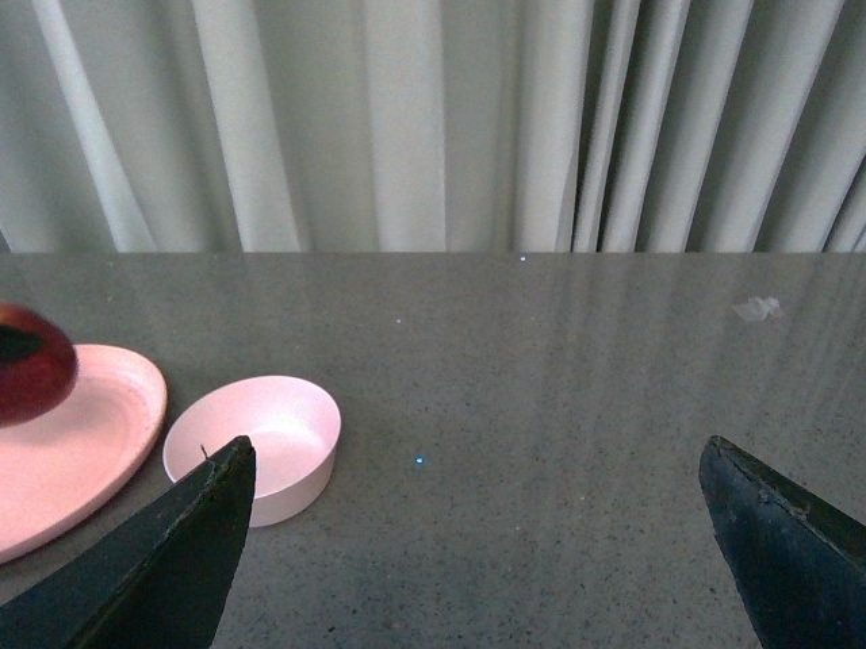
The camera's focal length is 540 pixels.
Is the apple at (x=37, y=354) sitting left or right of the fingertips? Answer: left
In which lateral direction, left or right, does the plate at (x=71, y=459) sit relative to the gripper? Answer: left
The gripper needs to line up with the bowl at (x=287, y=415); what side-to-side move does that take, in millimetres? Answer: 126 to the left
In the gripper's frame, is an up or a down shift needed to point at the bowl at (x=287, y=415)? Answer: down
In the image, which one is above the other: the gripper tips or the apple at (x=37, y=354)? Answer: The apple at (x=37, y=354).
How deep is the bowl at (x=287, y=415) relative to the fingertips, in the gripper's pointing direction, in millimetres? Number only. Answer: 264
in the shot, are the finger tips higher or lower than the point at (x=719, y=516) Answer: Higher.
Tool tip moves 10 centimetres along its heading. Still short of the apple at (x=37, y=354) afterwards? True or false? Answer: True.
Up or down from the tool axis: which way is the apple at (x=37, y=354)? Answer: down
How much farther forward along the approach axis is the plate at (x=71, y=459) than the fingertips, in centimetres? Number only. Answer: 22.8
